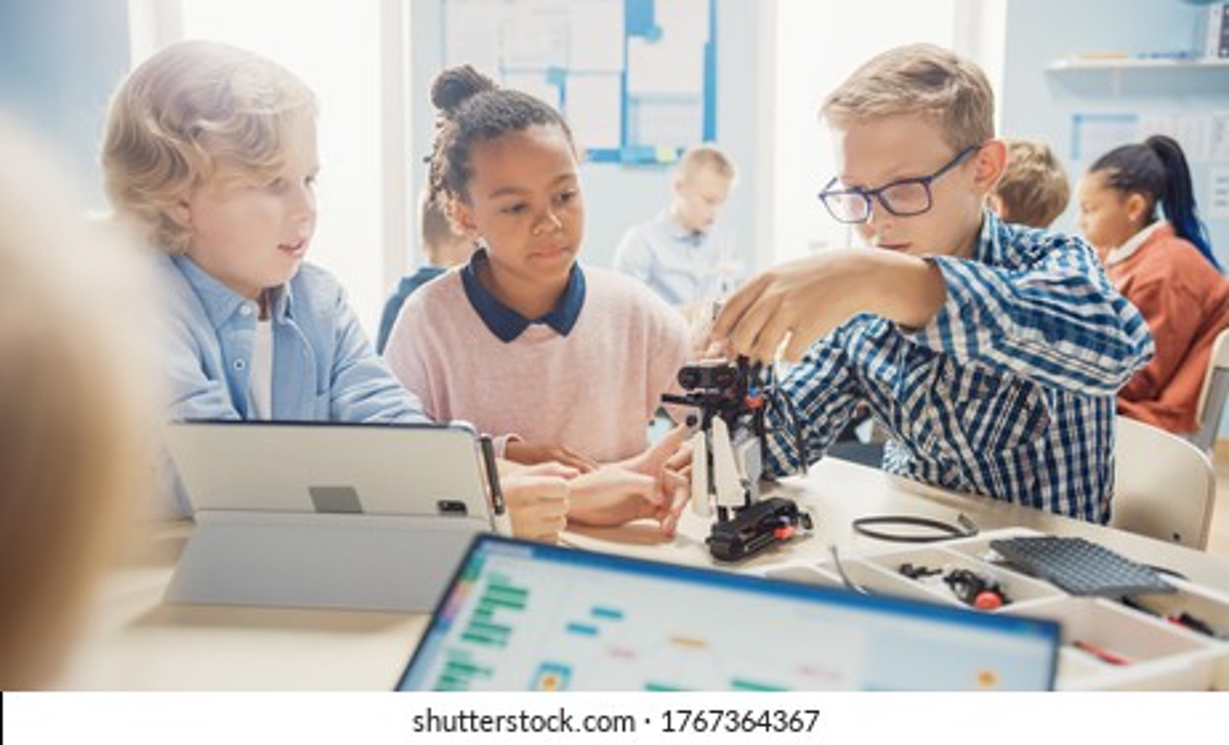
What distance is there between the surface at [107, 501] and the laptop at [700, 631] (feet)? 1 ft.
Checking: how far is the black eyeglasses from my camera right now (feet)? 5 ft.
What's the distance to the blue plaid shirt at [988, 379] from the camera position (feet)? 5 ft.
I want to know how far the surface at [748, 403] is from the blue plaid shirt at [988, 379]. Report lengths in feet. 1 ft.
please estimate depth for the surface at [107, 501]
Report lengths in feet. 2 ft.
